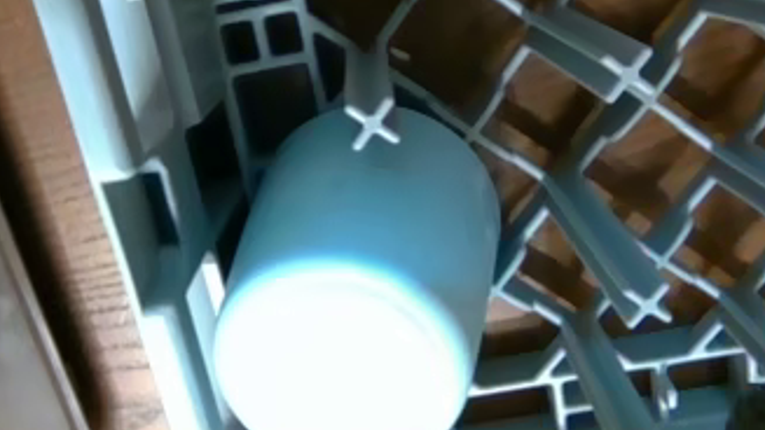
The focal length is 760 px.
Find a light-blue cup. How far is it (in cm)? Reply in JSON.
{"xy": [359, 290], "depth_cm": 15.4}
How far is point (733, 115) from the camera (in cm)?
25.0
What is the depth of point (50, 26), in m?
0.14
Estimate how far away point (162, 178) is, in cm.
17.5
